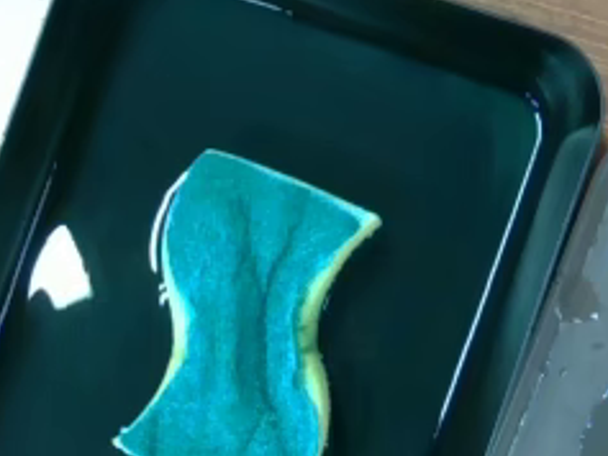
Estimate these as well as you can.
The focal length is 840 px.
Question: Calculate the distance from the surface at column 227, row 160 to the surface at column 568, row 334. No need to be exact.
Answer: 0.14 m.

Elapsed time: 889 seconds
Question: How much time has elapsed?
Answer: 889 seconds

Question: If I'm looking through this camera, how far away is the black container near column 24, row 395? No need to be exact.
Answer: 0.31 m.

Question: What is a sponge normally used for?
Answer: It is normally used for scrubbing and wiping things clean.

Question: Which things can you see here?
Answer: A sponge, a dark tray, part of a grey surface and some wood-like surface.

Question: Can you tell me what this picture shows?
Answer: A teal and yellow sponge with curved-in sides lies in a dark, shiny tray, seen from above.

